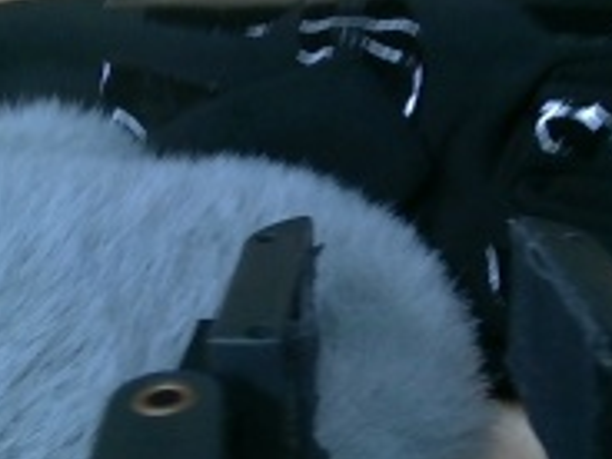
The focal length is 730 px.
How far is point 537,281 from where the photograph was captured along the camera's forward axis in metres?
0.085

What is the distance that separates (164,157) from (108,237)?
0.024 meters

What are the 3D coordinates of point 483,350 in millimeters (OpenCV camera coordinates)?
(29, 20, 115)

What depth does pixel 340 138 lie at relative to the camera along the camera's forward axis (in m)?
0.141

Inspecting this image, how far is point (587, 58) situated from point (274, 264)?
8.6 cm

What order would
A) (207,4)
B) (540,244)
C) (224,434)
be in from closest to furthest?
1. (224,434)
2. (540,244)
3. (207,4)

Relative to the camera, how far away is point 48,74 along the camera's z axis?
6.41 inches

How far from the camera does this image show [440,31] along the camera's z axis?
146 millimetres

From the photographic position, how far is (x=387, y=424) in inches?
3.90

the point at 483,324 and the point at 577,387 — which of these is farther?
the point at 483,324

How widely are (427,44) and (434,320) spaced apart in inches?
2.45

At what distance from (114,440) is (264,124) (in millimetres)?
91

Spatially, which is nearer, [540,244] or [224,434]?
[224,434]

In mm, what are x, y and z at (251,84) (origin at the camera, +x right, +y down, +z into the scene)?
(-11, -30, 150)

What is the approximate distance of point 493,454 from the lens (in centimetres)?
12.6

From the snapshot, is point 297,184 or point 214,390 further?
point 297,184

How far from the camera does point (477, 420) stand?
4.25 inches

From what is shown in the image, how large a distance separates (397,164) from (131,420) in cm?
8.5

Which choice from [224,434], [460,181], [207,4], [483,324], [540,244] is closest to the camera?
[224,434]

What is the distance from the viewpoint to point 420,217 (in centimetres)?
13.6

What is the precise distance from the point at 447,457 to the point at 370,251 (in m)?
0.034

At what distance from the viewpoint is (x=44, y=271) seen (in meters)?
0.122

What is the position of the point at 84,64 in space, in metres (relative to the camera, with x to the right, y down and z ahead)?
(-0.048, -0.036, 0.162)
